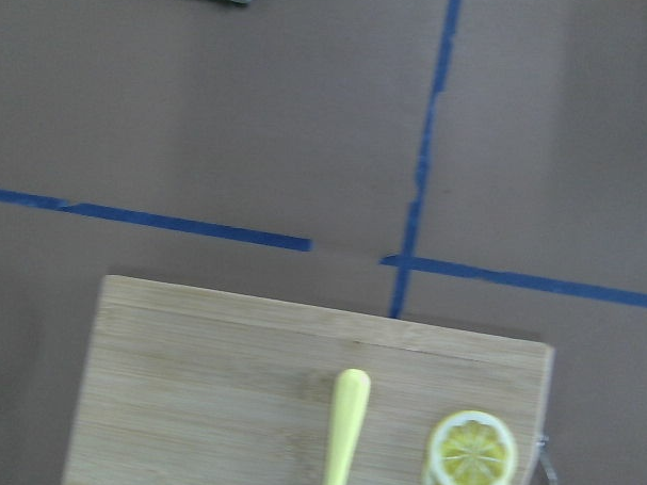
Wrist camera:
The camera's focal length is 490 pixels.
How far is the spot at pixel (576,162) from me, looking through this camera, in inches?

14.6 inches.

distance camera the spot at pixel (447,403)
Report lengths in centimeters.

35.0 centimeters.

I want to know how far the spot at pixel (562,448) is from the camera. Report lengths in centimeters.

36.2 centimeters.

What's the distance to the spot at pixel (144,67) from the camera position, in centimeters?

38.7 centimeters.

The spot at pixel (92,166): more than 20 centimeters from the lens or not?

Yep.

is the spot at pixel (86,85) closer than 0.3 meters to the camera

Nope.

